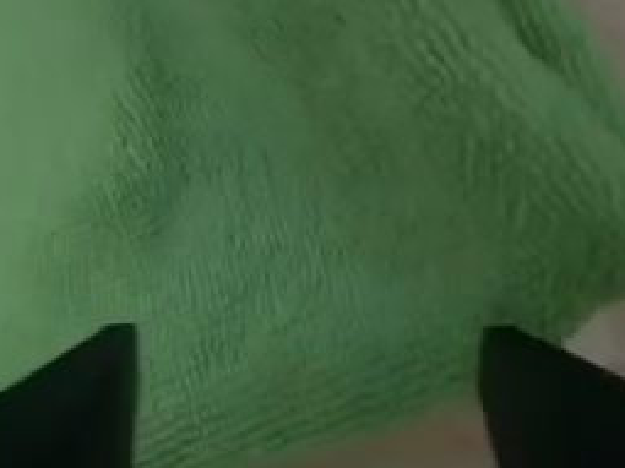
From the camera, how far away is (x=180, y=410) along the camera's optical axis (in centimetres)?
14.6

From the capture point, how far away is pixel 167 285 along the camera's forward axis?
0.15 meters

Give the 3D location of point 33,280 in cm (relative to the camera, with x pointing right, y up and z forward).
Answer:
(-6.2, -1.0, 17.2)

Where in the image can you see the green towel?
(202, 153)

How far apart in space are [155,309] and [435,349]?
57mm

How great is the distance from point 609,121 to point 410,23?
31 millimetres

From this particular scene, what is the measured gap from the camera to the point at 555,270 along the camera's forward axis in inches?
4.59

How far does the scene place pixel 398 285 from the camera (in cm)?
13.0

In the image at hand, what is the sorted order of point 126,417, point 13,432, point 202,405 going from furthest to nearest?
point 202,405 → point 126,417 → point 13,432

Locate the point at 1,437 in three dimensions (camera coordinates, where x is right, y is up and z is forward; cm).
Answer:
(-2.8, -1.8, 7.0)

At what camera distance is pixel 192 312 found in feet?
0.49

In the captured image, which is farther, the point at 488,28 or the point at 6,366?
the point at 6,366

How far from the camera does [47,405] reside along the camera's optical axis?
0.253 feet

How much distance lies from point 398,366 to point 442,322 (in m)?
0.01

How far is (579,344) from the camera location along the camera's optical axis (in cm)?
17.8

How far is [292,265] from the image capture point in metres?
0.14

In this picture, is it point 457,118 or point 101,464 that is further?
point 457,118
